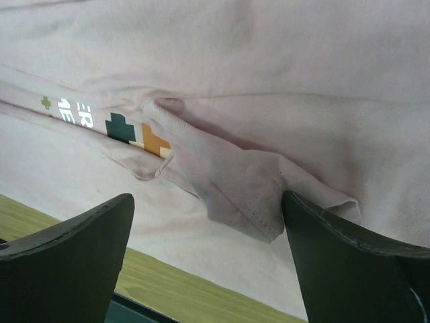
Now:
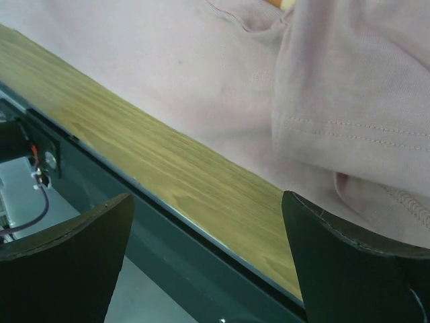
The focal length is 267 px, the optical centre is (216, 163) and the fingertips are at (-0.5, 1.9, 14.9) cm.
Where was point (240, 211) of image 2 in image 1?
[179, 292]
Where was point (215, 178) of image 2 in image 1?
[152, 270]
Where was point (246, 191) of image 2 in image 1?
[179, 277]
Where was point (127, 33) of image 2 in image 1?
[48, 171]
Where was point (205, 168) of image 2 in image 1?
[142, 263]
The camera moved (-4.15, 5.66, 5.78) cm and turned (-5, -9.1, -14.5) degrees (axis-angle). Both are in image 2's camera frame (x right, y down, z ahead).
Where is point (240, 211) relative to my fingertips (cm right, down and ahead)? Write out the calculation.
Same point in image 1: (179, 292)
Lens distortion: small
Without the rotation = (179, 292) rotated by (5, 9.1, 14.5) degrees = (195, 255)
Shift in x = 195 − 240 = -45 px
Pixels from centre = 195 − 216 = -21 px
Depth = (focal length × move right − pixels from centre × move ahead) ÷ shift = (267 × (-4.15) − (-21) × 5.78) ÷ (-45) = (-1108.05 − (-121.38)) ÷ (-45) = -986.67 ÷ (-45) = 21.9 cm
Right of the camera = (x − centre x) × depth ÷ focal length = (240 − 216) × 21.9 ÷ 267 = 2.0 cm
Down from the camera = (y − centre y) × depth ÷ focal length = (211 − 163) × 21.9 ÷ 267 = 3.9 cm
From the fingertips = (right, down, depth) − fingertips = (2.0, 3.9, 21.9) − (-0.5, 1.9, 14.9) = (2.5, 2.0, 7.0) cm
Is that point where the fingertips would close? no
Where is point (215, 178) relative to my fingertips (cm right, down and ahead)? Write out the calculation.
Same point in image 1: (152, 270)
Lens distortion: small
Without the rotation = (152, 270) rotated by (5, 9.1, 14.5) degrees = (176, 228)
Shift in y = 228 − 178 = 50 px
Pixels from centre = 228 − 163 = 65 px
Depth = (focal length × move down − pixels from centre × move ahead) ÷ shift = (267 × 5.66 − 65 × 5.78) ÷ 50 = (1511.22 − 375.7) ÷ 50 = 1135.52 ÷ 50 = 22.7 cm
Right of the camera = (x − centre x) × depth ÷ focal length = (215 − 216) × 22.7 ÷ 267 = -0.1 cm
Down from the camera = (y − centre y) × depth ÷ focal length = (178 − 163) × 22.7 ÷ 267 = 1.3 cm
From the fingertips = (right, down, depth) − fingertips = (-0.1, 1.3, 22.7) − (-0.5, 1.9, 14.9) = (0.4, -0.6, 7.8) cm
Is that point where the fingertips would close? no
